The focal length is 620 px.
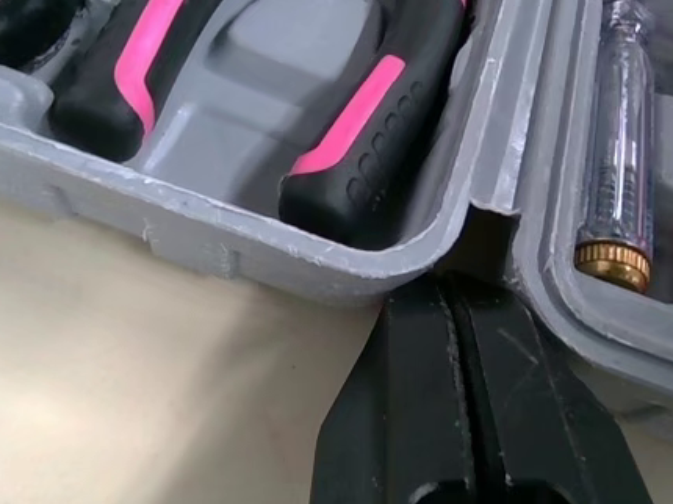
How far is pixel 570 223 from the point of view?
82 millimetres

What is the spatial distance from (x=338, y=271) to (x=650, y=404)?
0.047m

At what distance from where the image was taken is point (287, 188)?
0.278 ft

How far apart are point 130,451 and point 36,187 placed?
0.127 feet

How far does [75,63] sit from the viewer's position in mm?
91

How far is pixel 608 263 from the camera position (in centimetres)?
8.7

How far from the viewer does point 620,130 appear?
0.327ft

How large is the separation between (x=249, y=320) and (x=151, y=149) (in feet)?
0.102

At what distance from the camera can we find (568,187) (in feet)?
0.277

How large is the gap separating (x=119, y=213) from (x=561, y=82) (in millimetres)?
68

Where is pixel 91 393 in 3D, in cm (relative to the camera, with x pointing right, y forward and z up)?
(-3.5, 9.3, -2.1)

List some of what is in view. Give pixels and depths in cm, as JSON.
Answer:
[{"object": "tool case", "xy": [166, 213], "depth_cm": 7.5}, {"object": "pliers", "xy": [365, 126], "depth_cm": 8.7}]

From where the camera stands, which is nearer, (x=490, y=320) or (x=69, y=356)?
(x=490, y=320)

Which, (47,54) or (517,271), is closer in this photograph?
(517,271)

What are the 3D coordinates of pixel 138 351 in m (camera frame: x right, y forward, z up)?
(-0.030, 0.097, -0.015)

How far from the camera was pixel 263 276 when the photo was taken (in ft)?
0.283

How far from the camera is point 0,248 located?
100mm
